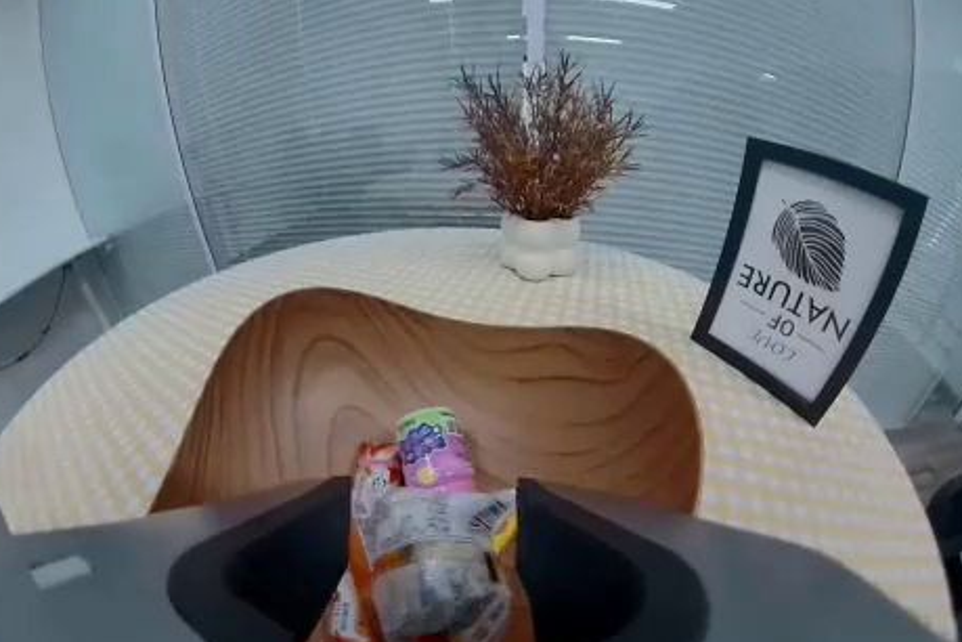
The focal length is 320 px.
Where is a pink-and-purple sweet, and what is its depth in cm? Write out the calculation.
Location: (432, 450)
Opposite edges: (397, 450), (466, 450)
Apparent span = 466 − 397 = 69 px
True span ≈ 3.7 cm
Depth = focal length × true span ÷ apparent span = 320 × 3.7 ÷ 69 = 17.2 cm
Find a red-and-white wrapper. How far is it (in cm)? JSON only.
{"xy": [344, 609], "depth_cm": 10.4}
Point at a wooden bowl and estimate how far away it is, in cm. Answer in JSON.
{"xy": [460, 364], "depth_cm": 20.9}
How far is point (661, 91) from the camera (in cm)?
46.3
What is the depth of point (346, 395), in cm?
20.9
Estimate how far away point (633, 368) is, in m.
0.14
